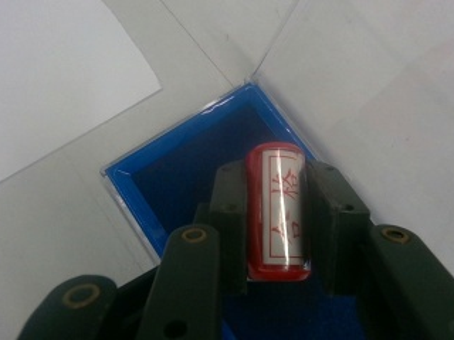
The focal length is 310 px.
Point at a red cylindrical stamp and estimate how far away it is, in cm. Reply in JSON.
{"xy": [278, 262], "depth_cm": 8.6}
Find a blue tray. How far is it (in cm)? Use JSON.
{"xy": [161, 177], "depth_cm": 13.8}
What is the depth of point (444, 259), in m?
0.156
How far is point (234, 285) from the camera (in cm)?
7.7
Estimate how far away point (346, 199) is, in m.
0.079
